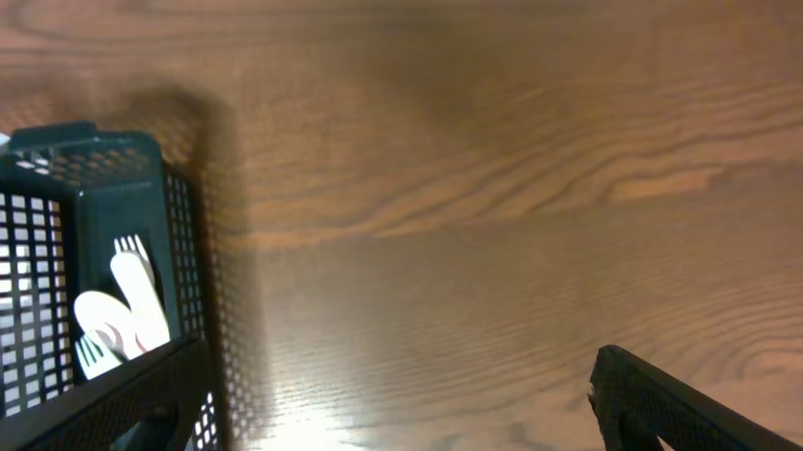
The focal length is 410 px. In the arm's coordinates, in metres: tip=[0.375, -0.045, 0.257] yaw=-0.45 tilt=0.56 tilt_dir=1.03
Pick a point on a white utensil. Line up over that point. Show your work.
White utensil: pixel (98, 361)
Where the gripper would land: (382, 303)
Error right in the picture ≈ -0.219 m
Error up in the picture ≈ -0.045 m
Picture right, in the arm's axes = (cos(yaw), sin(yaw)) = (cos(-0.45), sin(-0.45)) = (0.900, -0.435)
Picture up, in the arm's axes = (-sin(yaw), cos(yaw)) = (0.435, 0.900)
Move = error right × picture right + error up × picture up = -0.219 × (0.900, -0.435) + (-0.045) × (0.435, 0.900) = (-0.217, 0.055) m
New position = tip + move = (0.375, -0.045) + (-0.217, 0.055) = (0.158, 0.010) m
Distance to move = √((-0.217)² + 0.055²) = 0.224 m
Lined up to begin with (within 0.02 m)? 0.224 ≥ 0.02, so no
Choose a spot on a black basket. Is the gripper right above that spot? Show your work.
Black basket: pixel (93, 189)
Where the gripper would land: (382, 303)
Error right in the picture ≈ -0.250 m
Error up in the picture ≈ 0.095 m
Picture right, in the arm's axes = (cos(yaw), sin(yaw)) = (cos(-0.45), sin(-0.45)) = (0.900, -0.435)
Picture up, in the arm's axes = (-sin(yaw), cos(yaw)) = (0.435, 0.900)
Move = error right × picture right + error up × picture up = -0.250 × (0.900, -0.435) + 0.095 × (0.435, 0.900) = (-0.184, 0.194) m
New position = tip + move = (0.375, -0.045) + (-0.184, 0.194) = (0.191, 0.149) m
Distance to move = √((-0.184)² + 0.194²) = 0.267 m
Lined up (within 0.02 m)? 0.267 ≥ 0.02, so no
